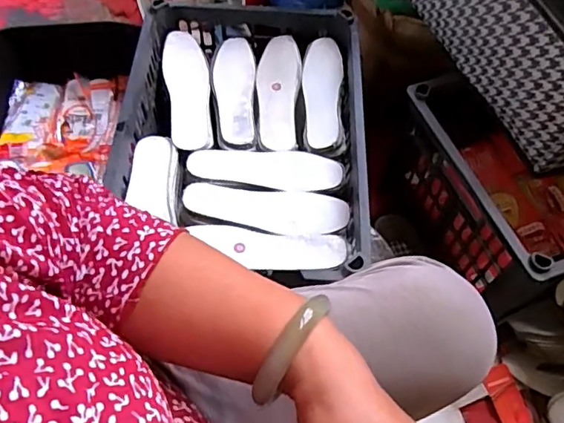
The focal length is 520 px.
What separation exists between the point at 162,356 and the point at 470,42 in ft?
2.085

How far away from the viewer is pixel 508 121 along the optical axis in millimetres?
731

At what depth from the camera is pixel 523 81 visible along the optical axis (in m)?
0.673

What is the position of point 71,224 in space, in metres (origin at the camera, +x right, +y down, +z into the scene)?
(-0.129, 0.008, 0.320)

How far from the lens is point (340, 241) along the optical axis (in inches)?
26.99

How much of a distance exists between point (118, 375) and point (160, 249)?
0.312 ft

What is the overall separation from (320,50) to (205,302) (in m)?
0.670

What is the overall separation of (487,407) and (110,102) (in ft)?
2.923

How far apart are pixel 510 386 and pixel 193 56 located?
0.733 metres

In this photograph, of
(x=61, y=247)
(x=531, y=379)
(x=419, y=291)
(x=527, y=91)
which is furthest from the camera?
(x=531, y=379)

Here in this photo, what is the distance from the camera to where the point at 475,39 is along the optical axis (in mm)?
730

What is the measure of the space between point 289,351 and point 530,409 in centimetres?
67.8

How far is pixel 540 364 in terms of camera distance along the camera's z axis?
2.646 ft

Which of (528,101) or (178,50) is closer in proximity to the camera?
(528,101)

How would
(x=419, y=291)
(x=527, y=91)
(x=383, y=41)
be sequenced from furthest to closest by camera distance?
(x=383, y=41) → (x=527, y=91) → (x=419, y=291)

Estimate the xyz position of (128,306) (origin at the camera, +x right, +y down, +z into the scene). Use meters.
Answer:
(-0.094, 0.058, 0.319)

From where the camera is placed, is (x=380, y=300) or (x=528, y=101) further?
(x=528, y=101)

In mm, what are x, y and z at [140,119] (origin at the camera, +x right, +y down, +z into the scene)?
(-216, -141, 798)

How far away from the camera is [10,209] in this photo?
272mm

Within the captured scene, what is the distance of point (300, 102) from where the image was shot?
0.852 metres

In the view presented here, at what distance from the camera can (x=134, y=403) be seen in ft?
0.818

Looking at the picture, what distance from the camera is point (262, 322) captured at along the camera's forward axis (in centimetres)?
30.9
